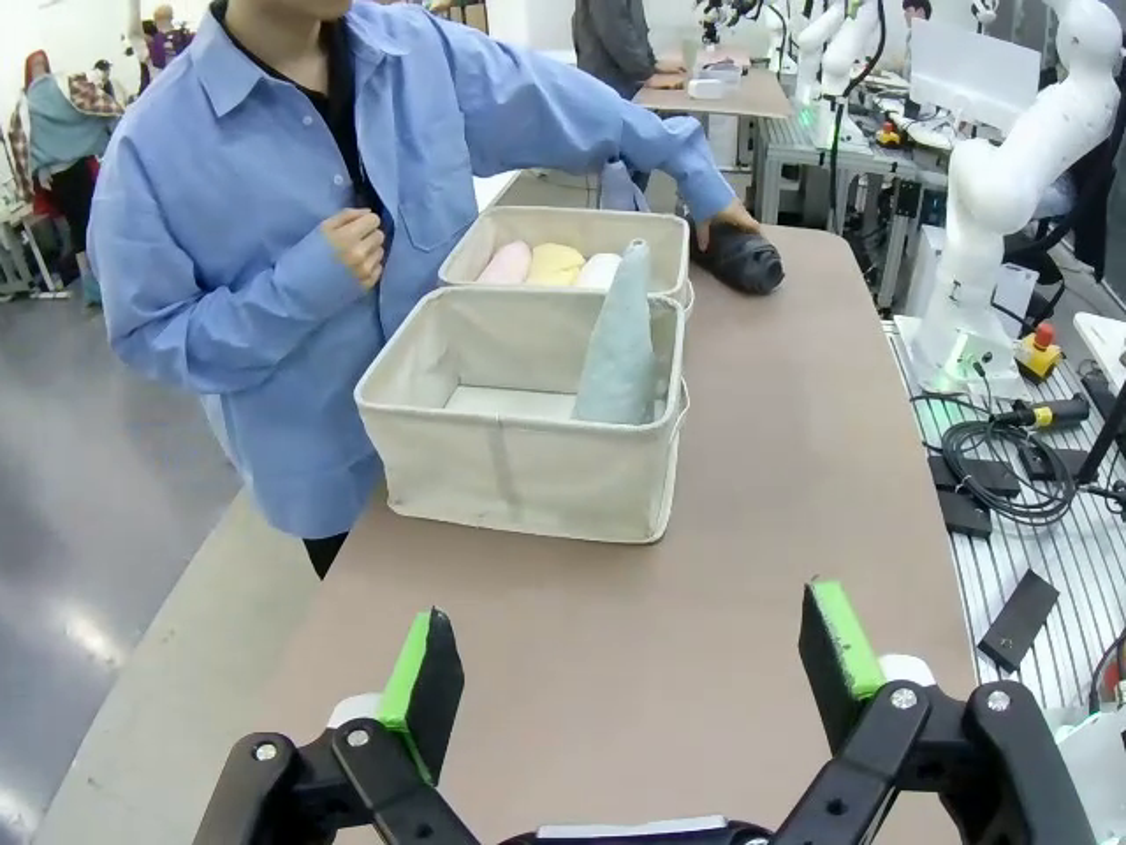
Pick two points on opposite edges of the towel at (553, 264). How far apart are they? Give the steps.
Real size ≈ 6.7 cm
Opposite edges: (531, 262), (580, 268)
Apparent size = √((580 − 531)² + (268 − 262)²) = 49 px
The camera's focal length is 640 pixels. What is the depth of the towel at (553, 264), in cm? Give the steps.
Distance from the camera = focal length × real size ÷ apparent size = 640 × 6.7 ÷ 49 = 87.5 cm
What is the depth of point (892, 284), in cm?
248.6
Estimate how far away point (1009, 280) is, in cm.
186.0
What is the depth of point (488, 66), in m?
0.721
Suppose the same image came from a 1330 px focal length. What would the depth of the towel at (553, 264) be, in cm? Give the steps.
Distance from the camera = focal length × real size ÷ apparent size = 1330 × 6.7 ÷ 49 = 181.9 cm
